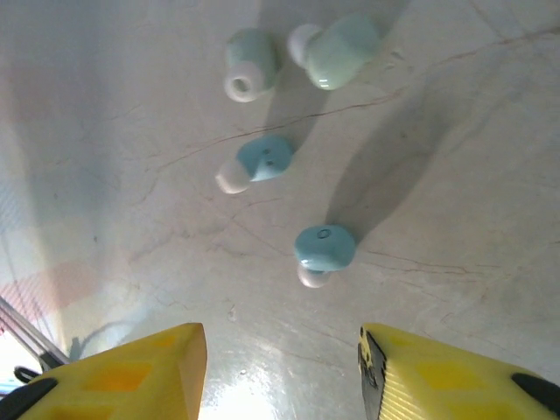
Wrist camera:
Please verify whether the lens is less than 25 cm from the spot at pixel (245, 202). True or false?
True
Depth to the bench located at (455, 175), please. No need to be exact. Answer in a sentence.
In this image, the depth of the bench located at (455, 175) is roughly 9 cm.
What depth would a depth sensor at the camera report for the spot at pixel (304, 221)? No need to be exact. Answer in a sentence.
The image puts the spot at pixel (304, 221) at a depth of 13 cm.
